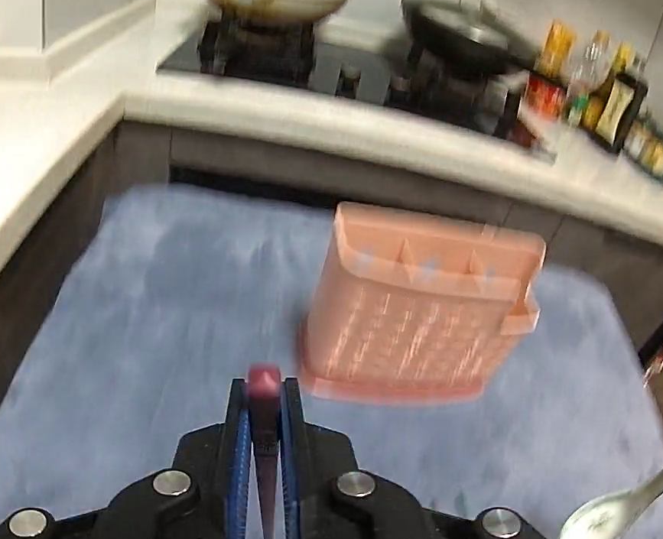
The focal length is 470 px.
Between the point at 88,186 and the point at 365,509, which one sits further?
the point at 88,186

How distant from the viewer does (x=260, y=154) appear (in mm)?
717

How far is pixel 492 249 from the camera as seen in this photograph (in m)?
0.381

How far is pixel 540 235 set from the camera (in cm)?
83.5

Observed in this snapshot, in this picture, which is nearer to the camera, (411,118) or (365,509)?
(365,509)

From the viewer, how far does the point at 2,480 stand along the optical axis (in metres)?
0.256

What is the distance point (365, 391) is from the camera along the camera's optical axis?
15.76 inches

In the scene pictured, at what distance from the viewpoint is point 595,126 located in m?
1.045

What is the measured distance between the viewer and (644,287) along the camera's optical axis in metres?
0.938

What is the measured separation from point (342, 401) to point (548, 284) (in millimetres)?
375

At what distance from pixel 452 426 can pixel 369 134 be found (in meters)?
0.452

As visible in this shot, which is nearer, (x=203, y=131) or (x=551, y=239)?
(x=203, y=131)

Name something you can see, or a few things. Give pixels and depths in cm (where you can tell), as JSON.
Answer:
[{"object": "spoon", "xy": [611, 511]}, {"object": "pink slotted utensil holder", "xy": [417, 309], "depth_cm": 33.0}, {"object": "dark red chopstick", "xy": [265, 385]}, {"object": "blue mat", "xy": [149, 309], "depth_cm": 41.2}]

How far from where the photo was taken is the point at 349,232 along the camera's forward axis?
34.6 cm

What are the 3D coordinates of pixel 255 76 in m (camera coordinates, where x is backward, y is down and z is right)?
(-0.756, -0.333, -0.123)

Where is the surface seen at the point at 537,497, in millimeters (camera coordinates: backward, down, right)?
(-362, 203, 194)

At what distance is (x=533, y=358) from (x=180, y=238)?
1.367ft

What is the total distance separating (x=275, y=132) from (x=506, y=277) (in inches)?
16.73
